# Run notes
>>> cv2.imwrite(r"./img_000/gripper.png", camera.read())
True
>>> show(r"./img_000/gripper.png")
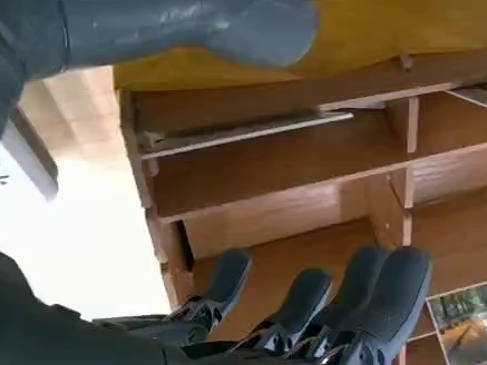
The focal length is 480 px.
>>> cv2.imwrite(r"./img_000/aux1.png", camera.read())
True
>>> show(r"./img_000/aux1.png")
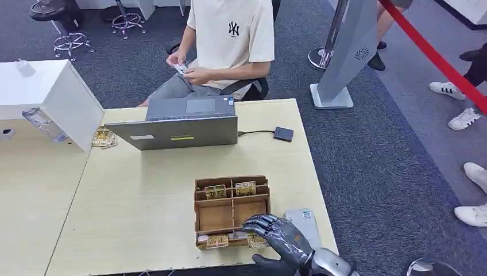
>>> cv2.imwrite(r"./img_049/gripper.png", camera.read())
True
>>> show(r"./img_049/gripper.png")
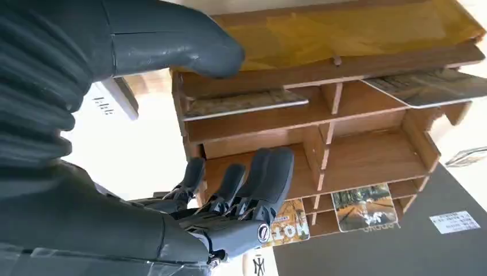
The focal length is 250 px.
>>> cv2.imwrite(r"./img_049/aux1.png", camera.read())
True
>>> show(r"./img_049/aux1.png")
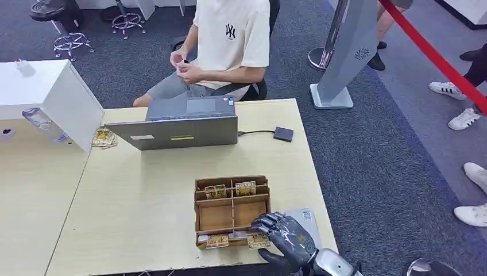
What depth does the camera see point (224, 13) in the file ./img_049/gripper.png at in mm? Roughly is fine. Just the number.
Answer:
182
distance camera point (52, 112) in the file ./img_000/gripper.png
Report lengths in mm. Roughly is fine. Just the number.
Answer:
263
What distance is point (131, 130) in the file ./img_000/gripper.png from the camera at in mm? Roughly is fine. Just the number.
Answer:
157
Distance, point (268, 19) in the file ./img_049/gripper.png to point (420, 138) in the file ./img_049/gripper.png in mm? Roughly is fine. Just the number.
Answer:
165
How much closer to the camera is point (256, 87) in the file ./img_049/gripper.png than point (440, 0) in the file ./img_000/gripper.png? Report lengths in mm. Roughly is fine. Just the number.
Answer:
44
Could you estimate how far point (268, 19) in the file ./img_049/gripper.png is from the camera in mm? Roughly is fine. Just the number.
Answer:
170
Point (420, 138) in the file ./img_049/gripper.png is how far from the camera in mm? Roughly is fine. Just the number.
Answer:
214
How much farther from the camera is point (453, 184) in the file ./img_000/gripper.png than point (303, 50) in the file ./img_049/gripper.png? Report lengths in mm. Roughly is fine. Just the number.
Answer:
80
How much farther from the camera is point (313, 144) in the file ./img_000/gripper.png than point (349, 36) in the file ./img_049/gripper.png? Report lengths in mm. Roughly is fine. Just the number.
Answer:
27
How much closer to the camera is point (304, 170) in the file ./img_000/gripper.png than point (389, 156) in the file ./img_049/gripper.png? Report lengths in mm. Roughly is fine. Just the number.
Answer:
40
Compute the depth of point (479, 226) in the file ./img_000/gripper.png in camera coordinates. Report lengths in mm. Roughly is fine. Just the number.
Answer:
228
